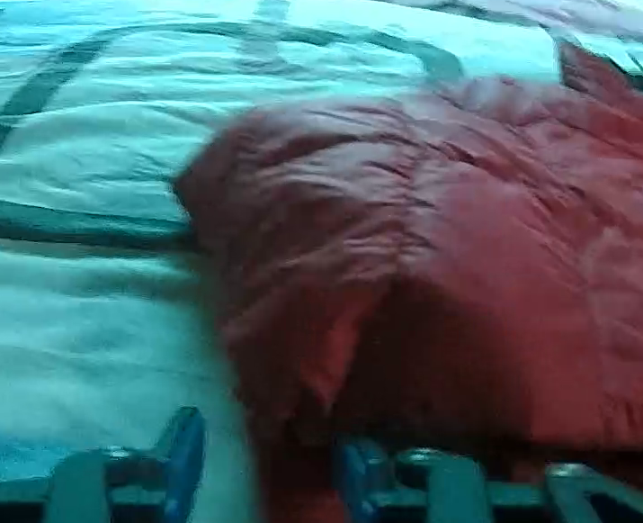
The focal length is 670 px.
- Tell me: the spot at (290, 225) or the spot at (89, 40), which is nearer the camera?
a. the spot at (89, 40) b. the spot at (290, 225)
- b
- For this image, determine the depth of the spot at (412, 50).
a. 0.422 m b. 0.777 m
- a
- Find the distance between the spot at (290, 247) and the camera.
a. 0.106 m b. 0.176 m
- b
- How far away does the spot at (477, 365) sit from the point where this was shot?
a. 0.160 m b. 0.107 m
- a
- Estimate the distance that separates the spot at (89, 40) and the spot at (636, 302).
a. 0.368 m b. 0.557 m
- a
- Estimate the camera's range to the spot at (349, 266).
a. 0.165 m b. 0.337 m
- a
